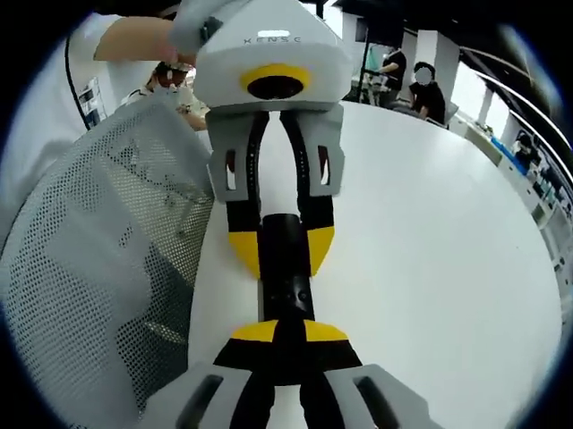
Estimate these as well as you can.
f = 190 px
What distance is the remote seen at (285, 268) from the camera at?
0.147 m
Let me know the depth of the spot at (225, 157).
0.111 m
which of the spot at (311, 138) and the spot at (371, 155) does the camera see from farther away
the spot at (371, 155)
Please report the distance between the lens and the spot at (283, 218).
0.177 m
